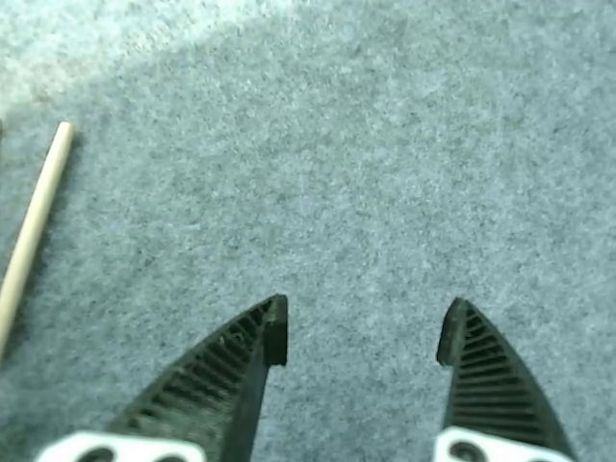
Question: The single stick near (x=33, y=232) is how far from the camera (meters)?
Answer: Looks like 0.140 meters.

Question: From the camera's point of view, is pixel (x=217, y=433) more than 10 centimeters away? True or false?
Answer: false

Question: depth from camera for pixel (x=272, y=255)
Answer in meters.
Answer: I'd estimate 0.155 meters.

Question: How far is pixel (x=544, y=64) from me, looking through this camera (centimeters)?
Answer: The depth is 19.8 centimeters.

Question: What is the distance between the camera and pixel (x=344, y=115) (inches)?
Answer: Approximately 6.9 inches.

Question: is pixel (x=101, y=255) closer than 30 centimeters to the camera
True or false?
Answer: true

